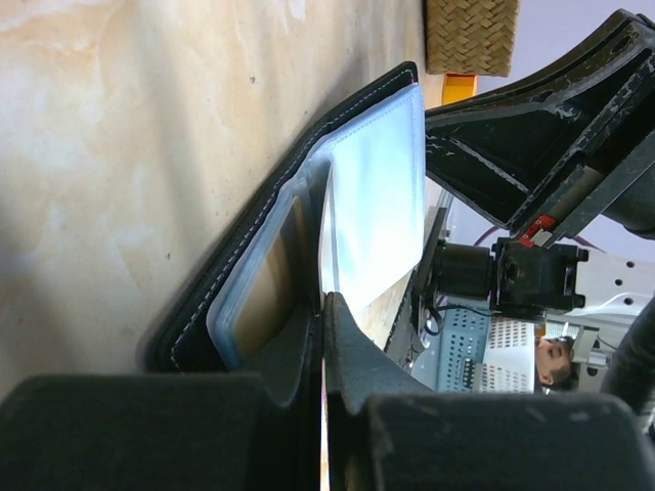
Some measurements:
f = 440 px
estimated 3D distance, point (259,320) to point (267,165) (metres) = 0.047
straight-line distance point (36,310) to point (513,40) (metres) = 0.331
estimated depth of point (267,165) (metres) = 0.127
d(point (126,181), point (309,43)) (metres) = 0.089
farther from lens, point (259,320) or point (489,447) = point (259,320)
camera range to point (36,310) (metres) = 0.065
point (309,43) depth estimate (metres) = 0.142
